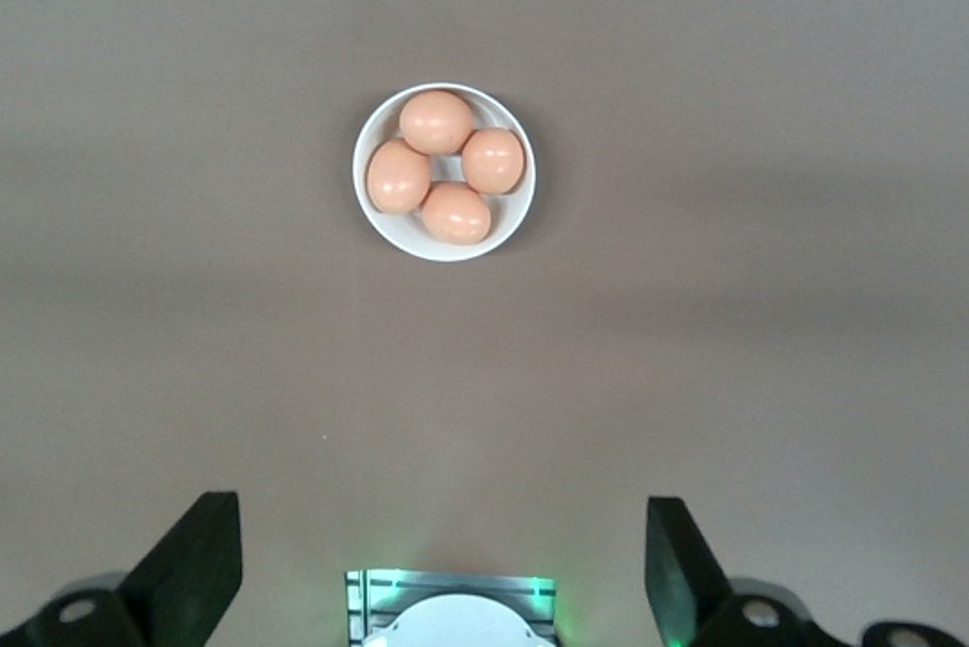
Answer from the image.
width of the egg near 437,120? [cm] Around 4.7 cm, I'd say.
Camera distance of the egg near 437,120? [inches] 17.3 in from the camera.
